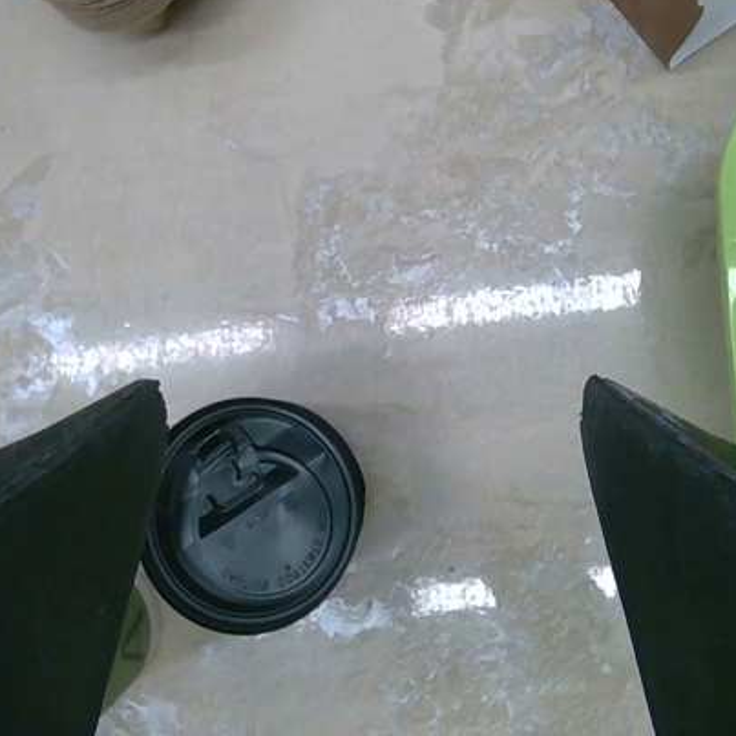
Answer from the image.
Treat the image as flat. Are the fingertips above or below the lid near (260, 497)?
above
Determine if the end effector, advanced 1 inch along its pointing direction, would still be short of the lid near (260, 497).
yep
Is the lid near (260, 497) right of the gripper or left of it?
left
